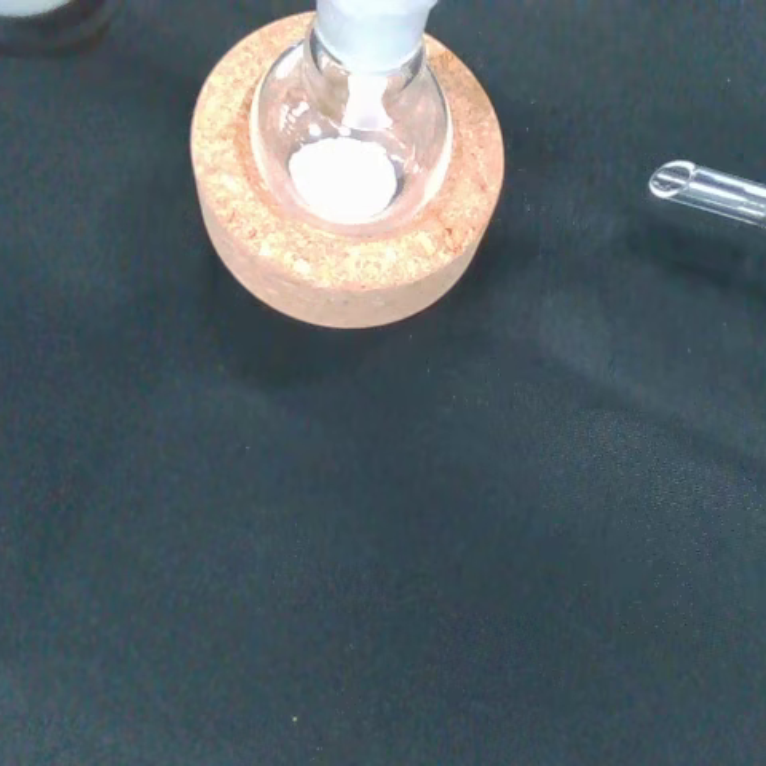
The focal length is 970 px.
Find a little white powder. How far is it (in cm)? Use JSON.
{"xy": [343, 176], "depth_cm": 23.9}
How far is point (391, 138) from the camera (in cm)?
23.3
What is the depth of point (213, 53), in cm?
27.8
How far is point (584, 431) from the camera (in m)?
0.265
